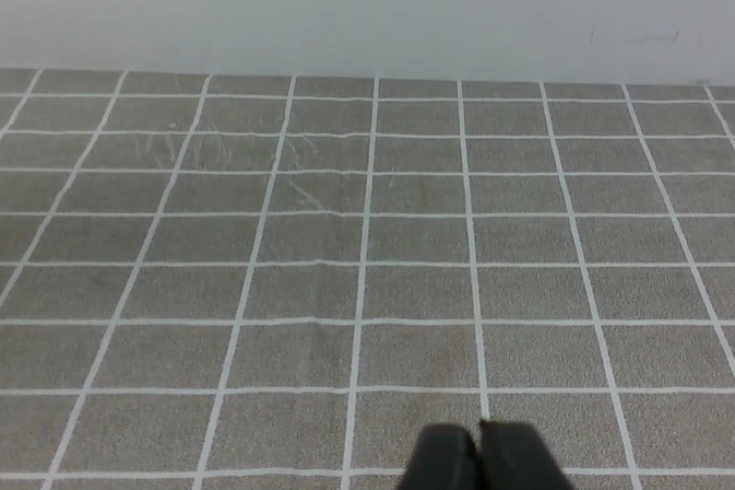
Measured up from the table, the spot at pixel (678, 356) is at 0.0 cm.
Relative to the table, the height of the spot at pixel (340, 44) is 2.1 cm.
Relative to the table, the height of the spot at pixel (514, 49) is 2.2 cm.
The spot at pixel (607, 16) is 4.6 cm above the table.
